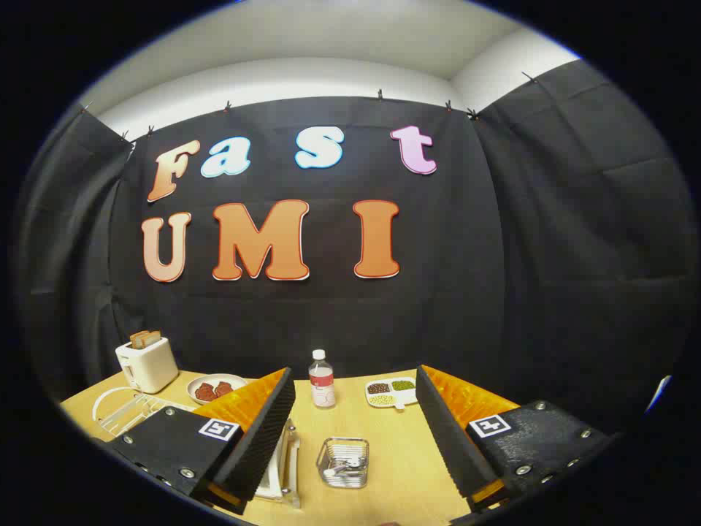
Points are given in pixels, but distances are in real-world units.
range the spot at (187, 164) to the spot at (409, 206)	92.6 centimeters
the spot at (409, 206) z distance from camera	80.4 centimeters
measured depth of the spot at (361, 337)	74.5 centimeters
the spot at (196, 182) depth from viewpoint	74.6 centimeters
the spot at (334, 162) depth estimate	79.6 centimeters
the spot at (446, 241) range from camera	80.3 centimeters
